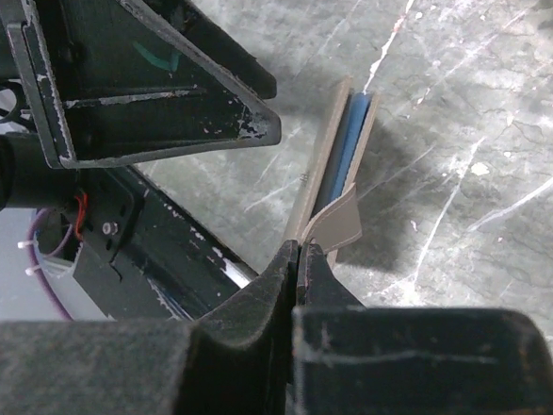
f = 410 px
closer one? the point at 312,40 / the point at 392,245 the point at 392,245
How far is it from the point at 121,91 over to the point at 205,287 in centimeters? 18.8 cm
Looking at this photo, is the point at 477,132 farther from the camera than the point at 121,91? yes
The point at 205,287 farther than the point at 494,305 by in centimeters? 11.7 cm
